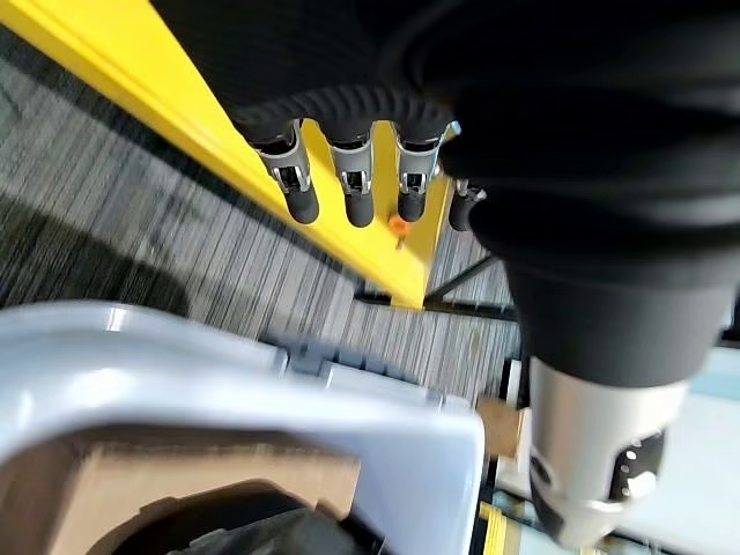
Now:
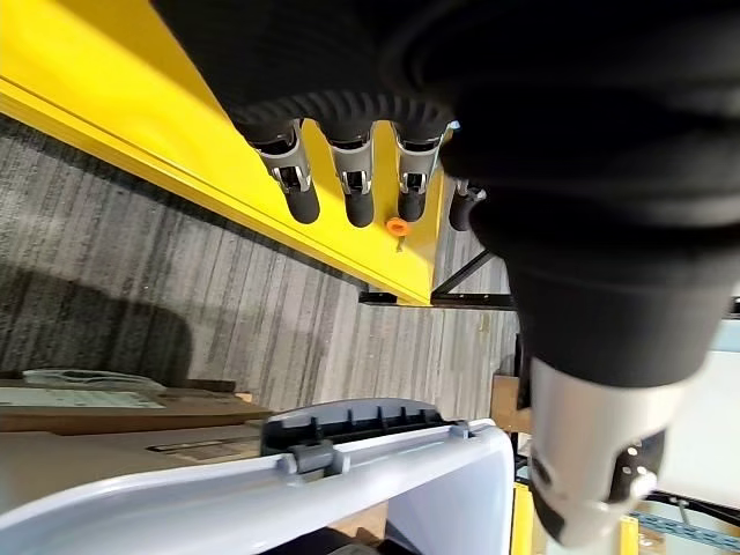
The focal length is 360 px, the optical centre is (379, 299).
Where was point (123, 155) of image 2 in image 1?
[153, 113]
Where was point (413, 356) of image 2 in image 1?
[400, 361]
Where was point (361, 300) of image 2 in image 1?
[356, 296]
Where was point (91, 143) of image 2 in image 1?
[125, 99]
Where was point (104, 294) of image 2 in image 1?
[112, 249]
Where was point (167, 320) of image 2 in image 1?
[167, 285]
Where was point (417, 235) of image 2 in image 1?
[417, 235]
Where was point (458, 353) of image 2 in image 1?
[445, 365]
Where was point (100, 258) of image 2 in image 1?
[112, 214]
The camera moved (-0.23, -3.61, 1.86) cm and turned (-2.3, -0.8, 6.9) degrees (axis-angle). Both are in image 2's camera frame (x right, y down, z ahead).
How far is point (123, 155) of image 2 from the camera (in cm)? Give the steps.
Match in image 1: (153, 113)
Lens distortion: small
Without the rotation = (153, 113) rotated by (2.3, 0.8, -6.9) degrees = (134, 125)
Shift in y = 125 - 155 = -30 px
Pixels from centre = 125 - 299 = -174 px
Depth = (focal length * move down - pixels from centre * move ahead) / shift = (360 * (-3.61) - (-174) * 1.86) / (-30) = (-1299.6 - (-323.64)) / (-30) = -975.96 / (-30) = 32.5 cm
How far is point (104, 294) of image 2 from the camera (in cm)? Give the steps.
Match in image 1: (112, 249)
Lens distortion: small
Without the rotation = (112, 249) rotated by (2.3, 0.8, -6.9) degrees = (114, 267)
Shift in y = 267 - 294 = -27 px
Pixels from centre = 267 - 299 = -32 px
Depth = (focal length * move down - pixels from centre * move ahead) / shift = (360 * (-3.61) - (-32) * 1.86) / (-27) = (-1299.6 - (-59.52)) / (-27) = -1240.08 / (-27) = 45.9 cm
